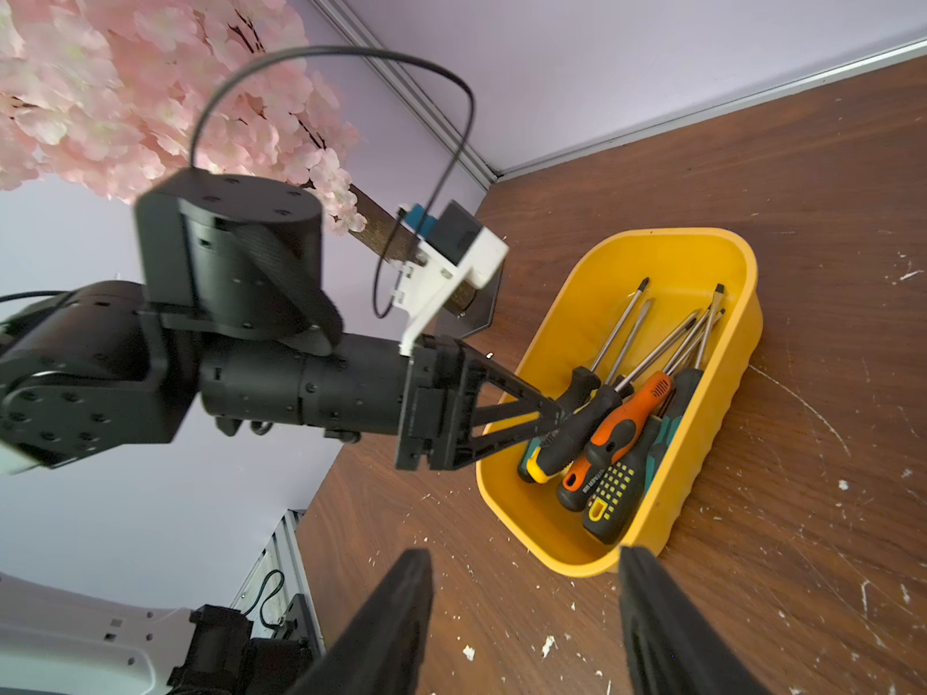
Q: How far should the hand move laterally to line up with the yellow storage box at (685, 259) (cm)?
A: right: 14.5
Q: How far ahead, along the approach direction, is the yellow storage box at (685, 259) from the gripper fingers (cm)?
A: 26.1
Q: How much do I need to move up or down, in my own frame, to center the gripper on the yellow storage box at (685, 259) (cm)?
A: up: 0.6
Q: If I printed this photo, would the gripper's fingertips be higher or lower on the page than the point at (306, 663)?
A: higher
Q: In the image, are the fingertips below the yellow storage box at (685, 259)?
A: yes
